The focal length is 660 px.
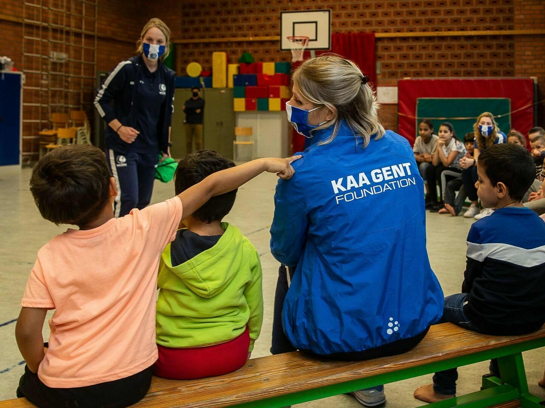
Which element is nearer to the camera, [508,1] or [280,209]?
[280,209]

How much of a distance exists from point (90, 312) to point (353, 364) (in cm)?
73

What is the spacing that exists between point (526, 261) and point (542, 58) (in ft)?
43.2

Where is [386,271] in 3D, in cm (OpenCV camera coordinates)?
(31, 18, 177)

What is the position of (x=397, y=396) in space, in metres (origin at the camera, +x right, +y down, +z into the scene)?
(0.45, 0.70, 2.37)

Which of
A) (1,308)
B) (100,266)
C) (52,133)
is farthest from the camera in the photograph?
(52,133)

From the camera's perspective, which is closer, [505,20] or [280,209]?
[280,209]

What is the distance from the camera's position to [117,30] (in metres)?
15.8

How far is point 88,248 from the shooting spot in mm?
1555

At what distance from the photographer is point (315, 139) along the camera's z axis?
6.12ft

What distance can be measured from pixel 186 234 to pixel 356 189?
1.56ft

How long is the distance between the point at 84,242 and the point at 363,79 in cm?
88

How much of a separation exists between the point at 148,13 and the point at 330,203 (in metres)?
16.1

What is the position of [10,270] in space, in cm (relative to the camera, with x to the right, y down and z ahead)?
(-172, 44, 436)

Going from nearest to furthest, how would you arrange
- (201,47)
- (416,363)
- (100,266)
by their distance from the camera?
1. (100,266)
2. (416,363)
3. (201,47)

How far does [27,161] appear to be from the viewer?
13.7 meters

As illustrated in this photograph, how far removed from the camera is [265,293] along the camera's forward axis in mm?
3818

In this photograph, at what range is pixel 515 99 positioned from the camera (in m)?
12.8

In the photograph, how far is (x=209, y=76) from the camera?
15.9 metres

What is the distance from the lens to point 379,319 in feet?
5.82

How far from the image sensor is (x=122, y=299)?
62.4 inches

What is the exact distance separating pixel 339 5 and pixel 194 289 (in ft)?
47.3

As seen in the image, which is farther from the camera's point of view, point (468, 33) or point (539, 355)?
point (468, 33)
